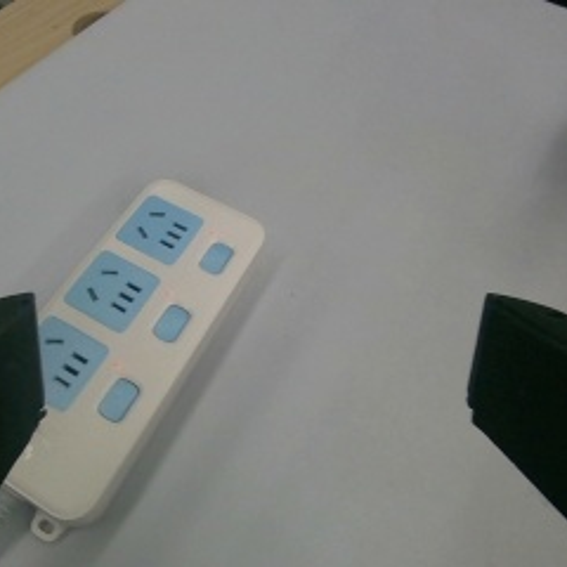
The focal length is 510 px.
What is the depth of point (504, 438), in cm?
8.7
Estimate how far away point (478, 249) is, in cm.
30.4
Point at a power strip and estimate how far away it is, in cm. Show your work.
Location: (131, 315)
Edges: (23, 495), (202, 197)
Size in pixels = √((202 − 23)² + (495 − 197)²) = 348 px
Actual size ≈ 16.3 cm
Depth = focal length × actual size / size in pixels = 510 × 16.3 / 348 = 23.9 cm
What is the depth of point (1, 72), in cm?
38.7
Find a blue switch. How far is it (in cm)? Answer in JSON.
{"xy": [121, 395], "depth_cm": 21.6}
